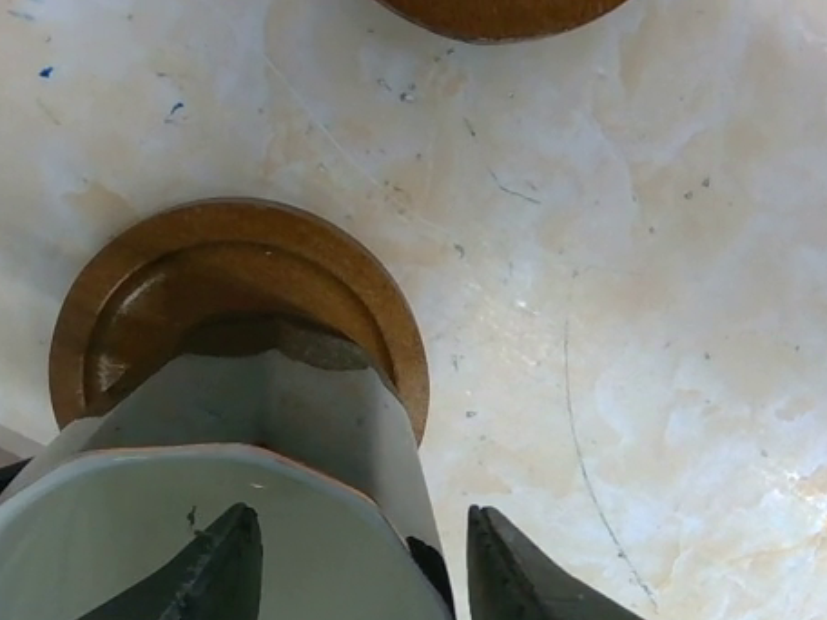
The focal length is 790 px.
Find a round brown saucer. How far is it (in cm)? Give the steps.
Location: (223, 258)
Endpoints: (62, 308), (414, 321)
Size in pixels = √((414 - 62)² + (321 - 308)²) = 352 px
True size ≈ 9.8 cm
Depth = focal length × true size / size in pixels = 790 × 9.8 / 352 = 22.0 cm
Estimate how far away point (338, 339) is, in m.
0.207
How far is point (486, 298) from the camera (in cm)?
22.5
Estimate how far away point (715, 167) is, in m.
0.210
